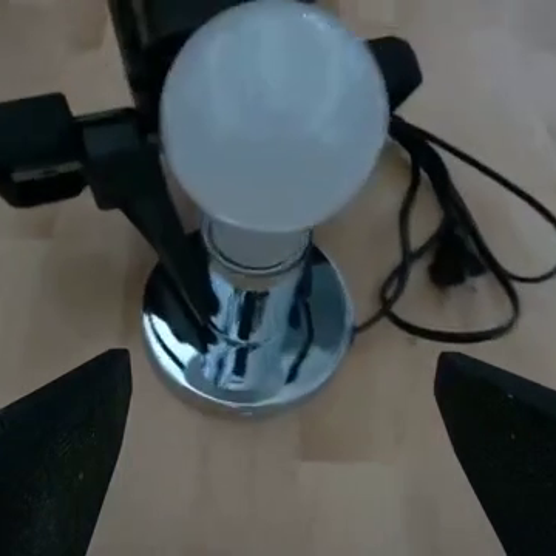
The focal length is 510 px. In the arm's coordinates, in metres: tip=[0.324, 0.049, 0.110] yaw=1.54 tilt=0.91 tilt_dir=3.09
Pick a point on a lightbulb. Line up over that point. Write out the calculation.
Lightbulb: at (272, 105)
Where the gripper would land: (252, 470)
Gap right in the picture ~ -0.003 m
Gap up in the picture ~ 0.054 m
Picture right, in the arm's axes = (cos(yaw), sin(yaw)) = (cos(1.54), sin(1.54)) = (0.031, 1.000)
Picture up, in the arm's axes = (-sin(yaw), cos(yaw)) = (-1.000, 0.031)
Move = gap right * picture right + gap up * picture up = -0.003 * (0.031, 1.000) + 0.054 * (-1.000, 0.031) = (-0.054, -0.001) m
New position = tip + move = (0.324, 0.049) + (-0.054, -0.001) = (0.270, 0.048) m
Distance to move = sqrt((-0.054)**2 + (-0.001)**2) = 0.054 m
Lined up to begin with (within 0.02 m)? 0.054 >= 0.02, so no
